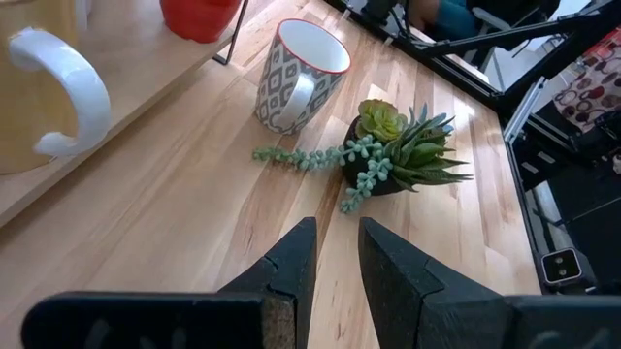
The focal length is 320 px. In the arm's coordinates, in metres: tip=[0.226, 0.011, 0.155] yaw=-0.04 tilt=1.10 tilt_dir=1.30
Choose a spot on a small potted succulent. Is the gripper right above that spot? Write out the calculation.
Small potted succulent: at (389, 154)
Where the gripper would land: (231, 339)
Error right in the image ≈ 0.117 m
Error up in the image ≈ 0.170 m
Image right, in the arm's axes = (cos(yaw), sin(yaw)) = (cos(-0.04), sin(-0.04)) = (0.999, -0.040)
Image up, in the arm's axes = (-sin(yaw), cos(yaw)) = (0.040, 0.999)
Move = error right * image right + error up * image up = 0.117 * (0.999, -0.040) + 0.170 * (0.040, 0.999) = (0.124, 0.165) m
New position = tip + move = (0.226, 0.011) + (0.124, 0.165) = (0.350, 0.176) m
Length of the move = sqrt(0.124^2 + 0.165^2) = 0.206 m
Lined up (within 0.02 m)? 0.206 >= 0.02, so no
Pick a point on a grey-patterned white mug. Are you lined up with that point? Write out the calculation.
Grey-patterned white mug: at (305, 48)
Where the gripper would land: (231, 339)
Error right in the image ≈ 0.015 m
Error up in the image ≈ 0.281 m
Image right, in the arm's axes = (cos(yaw), sin(yaw)) = (cos(-0.04), sin(-0.04)) = (0.999, -0.040)
Image up, in the arm's axes = (-sin(yaw), cos(yaw)) = (0.040, 0.999)
Move = error right * image right + error up * image up = 0.015 * (0.999, -0.040) + 0.281 * (0.040, 0.999) = (0.026, 0.280) m
New position = tip + move = (0.226, 0.011) + (0.026, 0.280) = (0.252, 0.291) m
Length of the move = sqrt(0.026^2 + 0.280^2) = 0.281 m
Lined up (within 0.02 m)? 0.281 >= 0.02, so no
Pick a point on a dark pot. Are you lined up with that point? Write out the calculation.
Dark pot: at (384, 188)
Where the gripper would land: (231, 339)
Error right in the image ≈ 0.131 m
Error up in the image ≈ 0.153 m
Image right, in the arm's axes = (cos(yaw), sin(yaw)) = (cos(-0.04), sin(-0.04)) = (0.999, -0.040)
Image up, in the arm's axes = (-sin(yaw), cos(yaw)) = (0.040, 0.999)
Move = error right * image right + error up * image up = 0.131 * (0.999, -0.040) + 0.153 * (0.040, 0.999) = (0.137, 0.148) m
New position = tip + move = (0.226, 0.011) + (0.137, 0.148) = (0.363, 0.159) m
Length of the move = sqrt(0.137^2 + 0.148^2) = 0.202 m
Lined up (within 0.02 m)? 0.202 >= 0.02, so no
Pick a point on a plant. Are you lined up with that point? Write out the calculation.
Plant: at (382, 122)
Where the gripper would land: (231, 339)
Error right in the image ≈ 0.113 m
Error up in the image ≈ 0.212 m
Image right, in the arm's axes = (cos(yaw), sin(yaw)) = (cos(-0.04), sin(-0.04)) = (0.999, -0.040)
Image up, in the arm's axes = (-sin(yaw), cos(yaw)) = (0.040, 0.999)
Move = error right * image right + error up * image up = 0.113 * (0.999, -0.040) + 0.212 * (0.040, 0.999) = (0.121, 0.207) m
New position = tip + move = (0.226, 0.011) + (0.121, 0.207) = (0.347, 0.218) m
Length of the move = sqrt(0.121^2 + 0.207^2) = 0.240 m
Lined up (within 0.02 m)? 0.240 >= 0.02, so no
